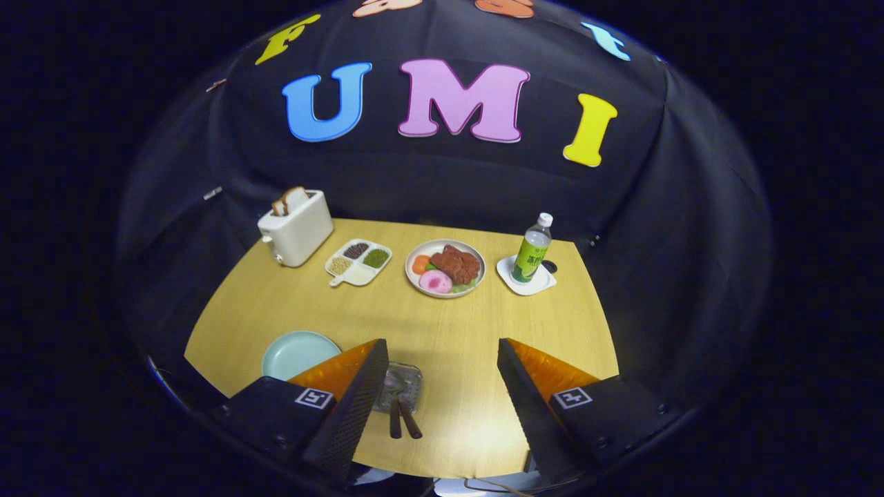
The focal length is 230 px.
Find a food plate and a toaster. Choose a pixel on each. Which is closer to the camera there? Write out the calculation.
Food plate: pixel (434, 246), depth ≈ 65.1 cm
Toaster: pixel (295, 232), depth ≈ 51.8 cm
Compare the depths: 51.8 < 65.1
Closer to the camera: toaster
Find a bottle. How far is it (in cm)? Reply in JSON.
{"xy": [539, 237], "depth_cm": 43.9}
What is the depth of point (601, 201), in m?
0.651
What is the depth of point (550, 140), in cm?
51.8
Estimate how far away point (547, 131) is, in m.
0.497
